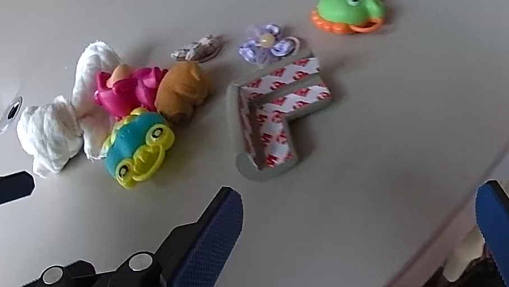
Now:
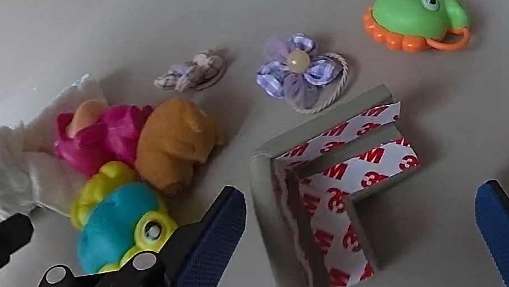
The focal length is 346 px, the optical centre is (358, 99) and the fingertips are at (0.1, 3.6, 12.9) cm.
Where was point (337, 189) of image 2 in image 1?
[278, 111]
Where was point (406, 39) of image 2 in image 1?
[335, 25]
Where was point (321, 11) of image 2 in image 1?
[288, 10]
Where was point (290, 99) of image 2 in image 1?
[259, 63]
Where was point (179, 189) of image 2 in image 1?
[182, 119]
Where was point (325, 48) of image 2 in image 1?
[287, 33]
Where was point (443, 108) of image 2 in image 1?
[355, 70]
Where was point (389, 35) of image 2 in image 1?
[325, 23]
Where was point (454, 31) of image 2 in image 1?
[372, 21]
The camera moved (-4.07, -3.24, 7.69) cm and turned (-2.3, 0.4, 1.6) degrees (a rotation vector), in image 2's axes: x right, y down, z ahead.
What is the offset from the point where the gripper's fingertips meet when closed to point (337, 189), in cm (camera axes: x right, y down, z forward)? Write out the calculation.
In image 1: (278, 111)
Lens distortion: small
Without the rotation = (278, 111) rotated by (2.3, -0.4, -1.6) degrees = (276, 99)
Shift in y = 99 − 189 = -90 px
Pixels from centre = 99 − 99 = 0 px
Depth = (focal length × move down − pixels from centre × move ahead) / shift = (346 × (-3.24) − 0 × 7.69) / (-90) = (-1121.04 − 0) / (-90) = -1121.04 / (-90) = 12.5 cm
Right of the camera = (x − centre x) × depth / focal length = (337 − 358) × 12.5 / 346 = -0.8 cm
Down from the camera = (y − centre y) × depth / focal length = (189 − 99) × 12.5 / 346 = 3.3 cm
Offset = (right, down, depth) − fingertips = (-0.8, 3.3, 12.5) − (0.1, 3.6, 12.9) = (-0.9, -0.3, -0.4) cm
Between the fingers? yes
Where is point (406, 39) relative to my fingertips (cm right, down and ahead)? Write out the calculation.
In image 1: (335, 25)
Lens distortion: small
Without the rotation = (335, 25) rotated by (2.3, -0.4, -1.6) degrees = (330, 11)
Shift in x = 330 − 406 = -76 px
Pixels from centre = 330 − 358 = -28 px
Depth = (focal length × move right − pixels from centre × move ahead) / shift = (346 × (-4.07) − (-28) × 7.69) / (-76) = (-1408.22 − (-215.32)) / (-76) = -1192.9 / (-76) = 15.7 cm
Right of the camera = (x − centre x) × depth / focal length = (406 − 358) × 15.7 / 346 = 2.2 cm
Down from the camera = (y − centre y) × depth / focal length = (39 − 99) × 15.7 / 346 = -2.7 cm
Offset = (right, down, depth) − fingertips = (2.2, -2.7, 15.7) − (0.1, 3.6, 12.9) = (2.1, -6.3, 2.8) cm
Between the fingers? no
